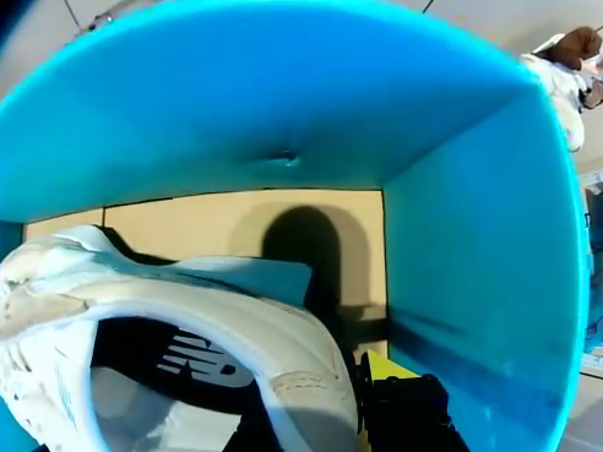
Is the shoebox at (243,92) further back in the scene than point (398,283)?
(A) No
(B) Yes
(A) No

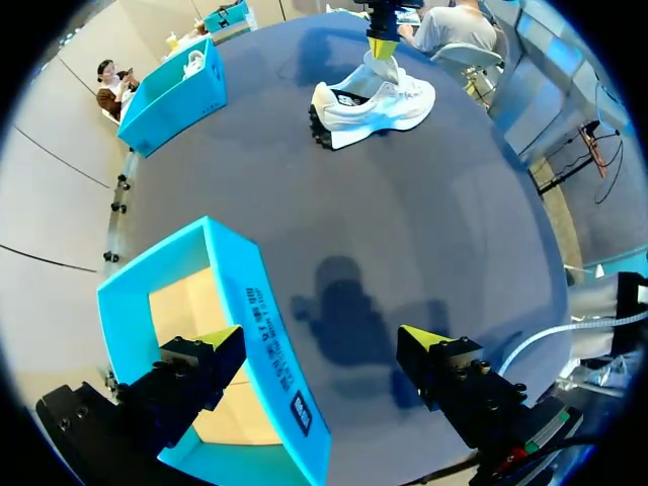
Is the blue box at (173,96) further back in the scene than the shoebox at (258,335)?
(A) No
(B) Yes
(B) Yes

